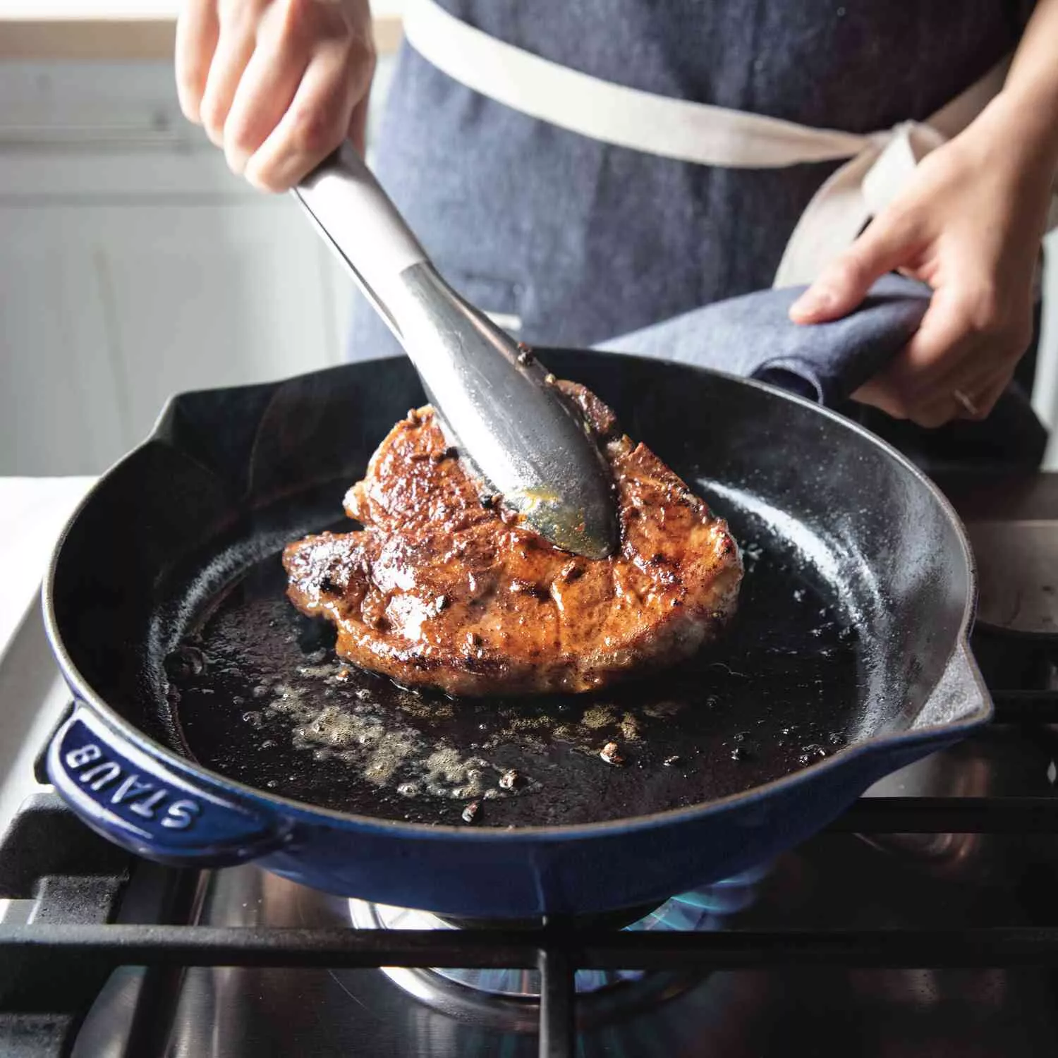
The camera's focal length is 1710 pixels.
Prompt: Relative to the camera, is the metal tongs farther off than the cast-iron skillet? (Y/N)
Response: Y

Prompt: camera to point x=690, y=693 distance pls
[millimetres]
Response: Around 545 millimeters

Prompt: How far away from the viewer does point x=140, y=591 sit? [millimetres]
Response: Around 575 millimeters

Prompt: what depth is the seared steak at
[millimetres]
Response: Around 567 millimeters

Prompt: From where this photo was taken, how far away is point x=187, y=791? [millimetres]
Response: Around 436 millimeters

Prompt: Estimate how far the cast-iron skillet seen at x=419, y=769 lies from the metal tongs seen at x=469, y=366 in the physical scene. [millimetres]
Response: Around 154 millimeters

